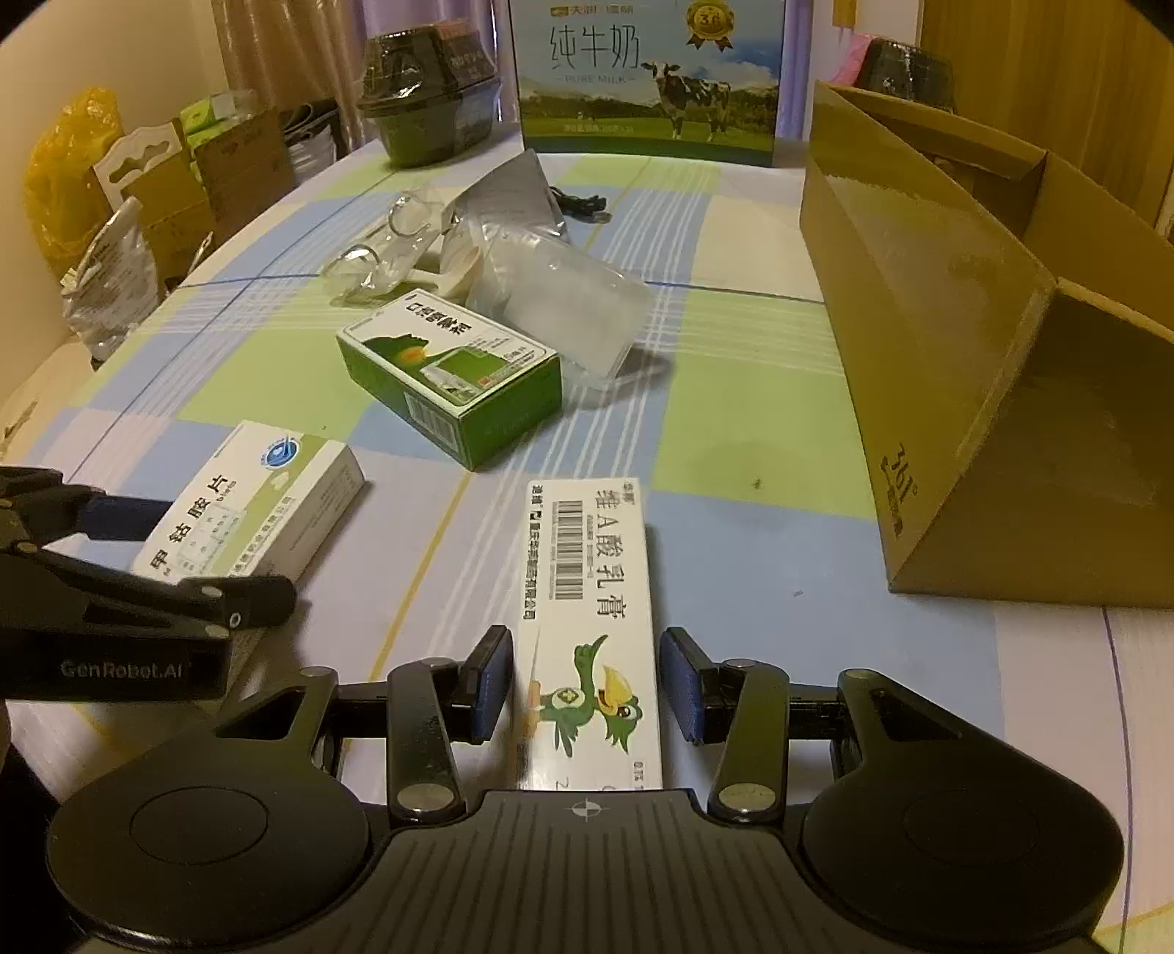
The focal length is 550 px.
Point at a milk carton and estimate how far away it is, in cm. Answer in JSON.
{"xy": [646, 74], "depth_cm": 42.2}
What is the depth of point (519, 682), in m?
0.12
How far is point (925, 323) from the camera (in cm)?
15.5
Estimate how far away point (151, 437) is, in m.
0.26
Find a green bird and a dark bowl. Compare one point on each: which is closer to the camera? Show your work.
Green bird: pixel (571, 701), depth ~ 12.2 cm
Dark bowl: pixel (425, 89), depth ~ 43.8 cm
Compare the depths: 12.2 < 43.8
Closer: green bird
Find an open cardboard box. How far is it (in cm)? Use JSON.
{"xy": [954, 368], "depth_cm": 13.4}
